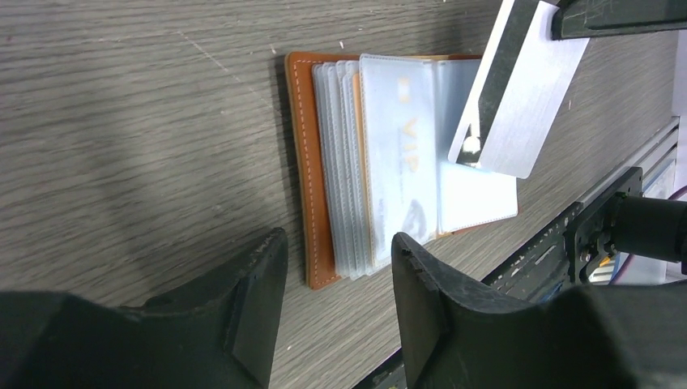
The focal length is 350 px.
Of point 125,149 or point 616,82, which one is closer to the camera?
point 125,149

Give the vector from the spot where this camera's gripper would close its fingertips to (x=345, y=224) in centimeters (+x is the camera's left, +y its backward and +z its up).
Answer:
(-0.3, -0.3, 0.6)

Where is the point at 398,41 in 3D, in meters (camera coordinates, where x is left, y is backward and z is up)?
(-0.028, -0.177, 0.079)

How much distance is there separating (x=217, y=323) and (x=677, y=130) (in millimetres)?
741

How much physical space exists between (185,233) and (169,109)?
0.146 feet

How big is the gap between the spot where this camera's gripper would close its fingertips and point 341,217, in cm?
0.9

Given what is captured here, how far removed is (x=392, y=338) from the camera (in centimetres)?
20.3

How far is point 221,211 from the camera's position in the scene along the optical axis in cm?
13.4

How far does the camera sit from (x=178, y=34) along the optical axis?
118mm

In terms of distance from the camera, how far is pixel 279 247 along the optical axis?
12.8cm

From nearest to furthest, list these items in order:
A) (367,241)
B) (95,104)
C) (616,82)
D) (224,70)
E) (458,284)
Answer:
1. (458,284)
2. (95,104)
3. (224,70)
4. (367,241)
5. (616,82)

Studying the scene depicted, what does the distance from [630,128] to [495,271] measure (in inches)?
11.96

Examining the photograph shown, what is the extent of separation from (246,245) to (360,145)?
0.203 feet

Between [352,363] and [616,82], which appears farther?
[616,82]

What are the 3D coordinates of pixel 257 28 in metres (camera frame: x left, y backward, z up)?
(0.033, -0.134, 0.065)

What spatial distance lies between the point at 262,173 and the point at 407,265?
2.81 inches

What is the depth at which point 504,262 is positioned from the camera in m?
0.274

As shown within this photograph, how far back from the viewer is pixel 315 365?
17.2 cm

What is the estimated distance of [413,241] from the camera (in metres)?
0.125

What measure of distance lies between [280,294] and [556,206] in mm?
287

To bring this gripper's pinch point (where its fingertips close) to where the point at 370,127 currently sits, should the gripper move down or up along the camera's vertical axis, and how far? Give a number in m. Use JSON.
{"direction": "up", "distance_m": 0.046}

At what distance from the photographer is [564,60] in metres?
0.177

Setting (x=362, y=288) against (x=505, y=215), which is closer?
(x=362, y=288)

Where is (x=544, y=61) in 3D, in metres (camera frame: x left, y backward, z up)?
(-0.101, -0.175, 0.068)

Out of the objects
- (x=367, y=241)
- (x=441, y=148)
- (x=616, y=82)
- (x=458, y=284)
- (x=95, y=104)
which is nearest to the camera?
(x=458, y=284)

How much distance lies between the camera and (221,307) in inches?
2.74

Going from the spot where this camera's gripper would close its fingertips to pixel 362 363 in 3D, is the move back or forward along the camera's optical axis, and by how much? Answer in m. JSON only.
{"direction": "forward", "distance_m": 0.042}
